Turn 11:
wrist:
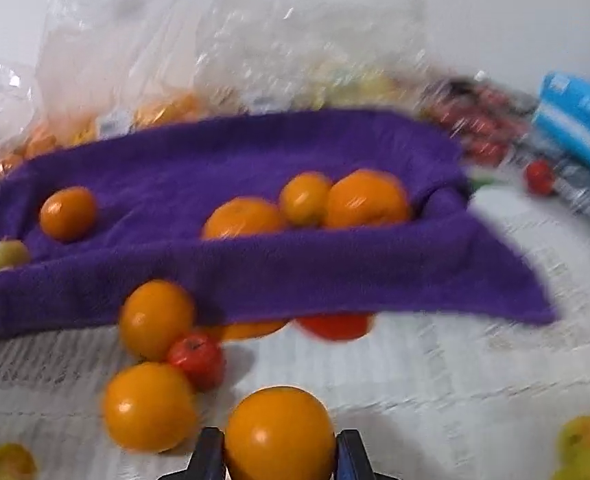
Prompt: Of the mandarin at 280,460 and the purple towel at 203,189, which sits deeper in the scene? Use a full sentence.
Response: Between the mandarin at 280,460 and the purple towel at 203,189, the object deeper in the scene is the purple towel.

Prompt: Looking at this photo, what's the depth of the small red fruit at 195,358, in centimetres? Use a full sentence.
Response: As far as I can tell, the small red fruit at 195,358 is 15.3 centimeters from the camera.

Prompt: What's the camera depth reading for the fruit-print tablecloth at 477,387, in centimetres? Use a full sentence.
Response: From where the picture was taken, the fruit-print tablecloth at 477,387 is about 15.1 centimeters away.

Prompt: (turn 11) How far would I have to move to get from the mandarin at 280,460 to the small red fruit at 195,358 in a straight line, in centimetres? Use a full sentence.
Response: The direct distance between the mandarin at 280,460 and the small red fruit at 195,358 works out to 6.8 centimeters.

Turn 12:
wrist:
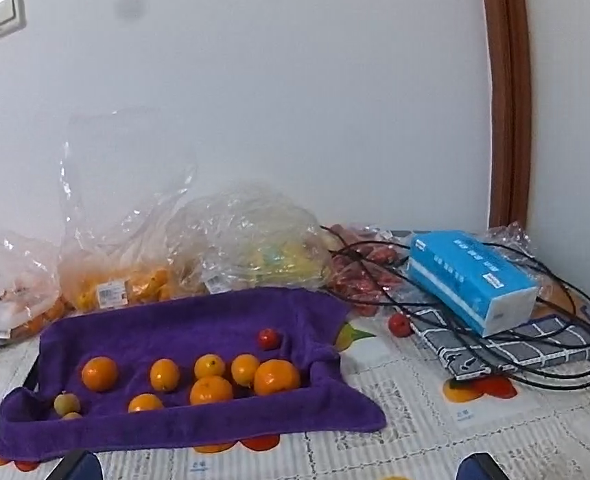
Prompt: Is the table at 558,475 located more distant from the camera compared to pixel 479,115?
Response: No.

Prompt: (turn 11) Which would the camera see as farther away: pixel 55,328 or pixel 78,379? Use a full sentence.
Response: Between pixel 55,328 and pixel 78,379, the more distant from the lens is pixel 55,328.

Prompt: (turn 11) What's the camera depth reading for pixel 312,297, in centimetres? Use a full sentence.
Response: The scene depth at pixel 312,297 is 18.7 centimeters.

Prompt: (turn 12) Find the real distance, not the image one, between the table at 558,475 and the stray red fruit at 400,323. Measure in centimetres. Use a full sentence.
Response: The table at 558,475 and the stray red fruit at 400,323 sit about 24.8 centimeters from each other.

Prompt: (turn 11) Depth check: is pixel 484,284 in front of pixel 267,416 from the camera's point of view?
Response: No.

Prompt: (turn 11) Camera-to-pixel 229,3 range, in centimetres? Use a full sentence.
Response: Seen from the camera, pixel 229,3 lies at a depth of 32.2 centimeters.

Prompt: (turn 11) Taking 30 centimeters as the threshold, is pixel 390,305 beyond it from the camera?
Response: No.

